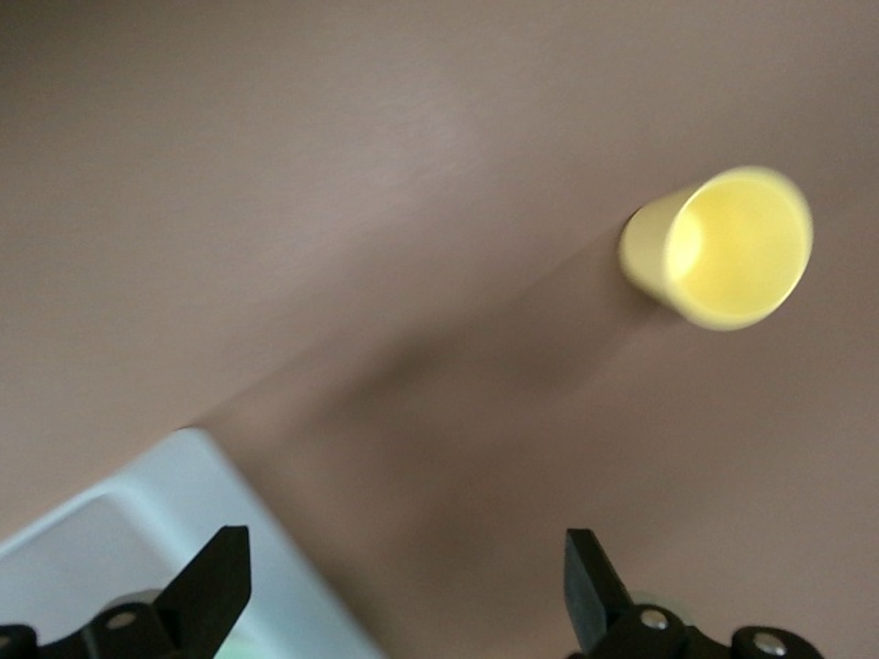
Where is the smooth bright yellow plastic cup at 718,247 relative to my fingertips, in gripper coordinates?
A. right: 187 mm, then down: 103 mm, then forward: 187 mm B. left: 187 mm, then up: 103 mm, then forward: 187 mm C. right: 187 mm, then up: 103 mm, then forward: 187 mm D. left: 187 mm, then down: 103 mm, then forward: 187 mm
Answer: C.
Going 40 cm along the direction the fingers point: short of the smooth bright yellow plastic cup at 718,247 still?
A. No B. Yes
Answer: A.
